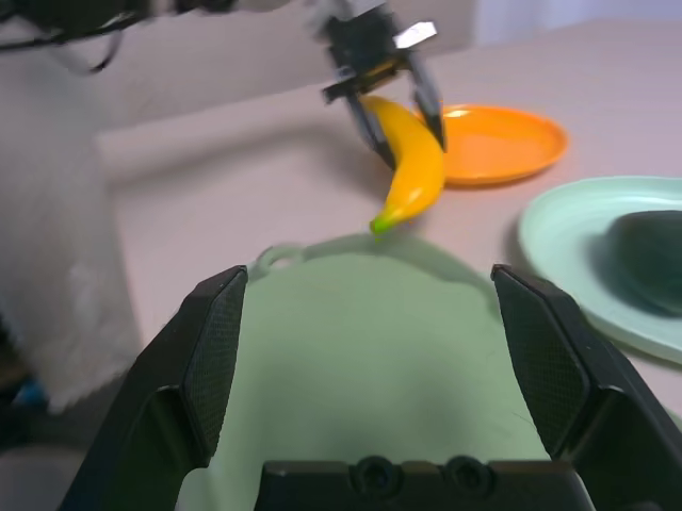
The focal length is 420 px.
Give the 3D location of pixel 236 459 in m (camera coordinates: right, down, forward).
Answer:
(-0.046, 0.095, 0.193)

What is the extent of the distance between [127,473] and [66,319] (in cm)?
123.7

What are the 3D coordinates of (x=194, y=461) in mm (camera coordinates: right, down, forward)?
(-30, 44, 88)

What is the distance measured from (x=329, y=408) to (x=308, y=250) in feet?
0.47

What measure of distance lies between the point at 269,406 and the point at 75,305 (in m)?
1.08

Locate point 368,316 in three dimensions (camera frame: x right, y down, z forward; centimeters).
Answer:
(2.1, 3.8, 26.2)

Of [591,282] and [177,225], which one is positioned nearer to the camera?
[591,282]

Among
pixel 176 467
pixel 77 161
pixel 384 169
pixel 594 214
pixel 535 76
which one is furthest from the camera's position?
pixel 77 161

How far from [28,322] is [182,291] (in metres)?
1.02

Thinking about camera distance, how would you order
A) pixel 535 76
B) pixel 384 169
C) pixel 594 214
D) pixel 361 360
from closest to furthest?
pixel 361 360 → pixel 594 214 → pixel 384 169 → pixel 535 76

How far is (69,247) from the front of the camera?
3.291 feet

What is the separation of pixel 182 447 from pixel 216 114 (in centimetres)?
63.2

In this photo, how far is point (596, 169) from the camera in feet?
1.28

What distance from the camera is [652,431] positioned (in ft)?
0.22

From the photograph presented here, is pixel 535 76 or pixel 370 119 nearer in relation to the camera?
pixel 370 119

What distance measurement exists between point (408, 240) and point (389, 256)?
2.6cm

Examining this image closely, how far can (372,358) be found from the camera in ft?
0.77

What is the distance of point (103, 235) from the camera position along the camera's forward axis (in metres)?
1.03

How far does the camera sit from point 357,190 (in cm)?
40.6

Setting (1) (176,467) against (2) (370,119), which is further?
(2) (370,119)

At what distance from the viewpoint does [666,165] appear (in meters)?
0.38

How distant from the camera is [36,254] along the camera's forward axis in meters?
0.98

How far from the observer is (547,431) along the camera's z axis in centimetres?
9.2
